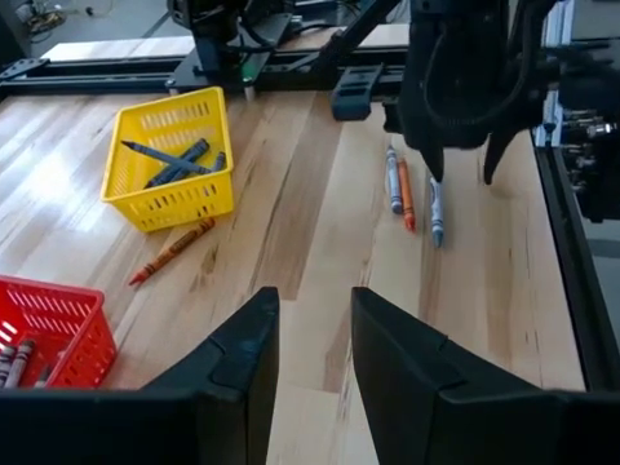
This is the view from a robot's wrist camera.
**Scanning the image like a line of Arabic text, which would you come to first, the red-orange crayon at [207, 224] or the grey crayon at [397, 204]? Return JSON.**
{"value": "the grey crayon"}

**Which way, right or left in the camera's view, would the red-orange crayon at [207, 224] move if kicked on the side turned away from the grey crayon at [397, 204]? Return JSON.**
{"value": "right"}

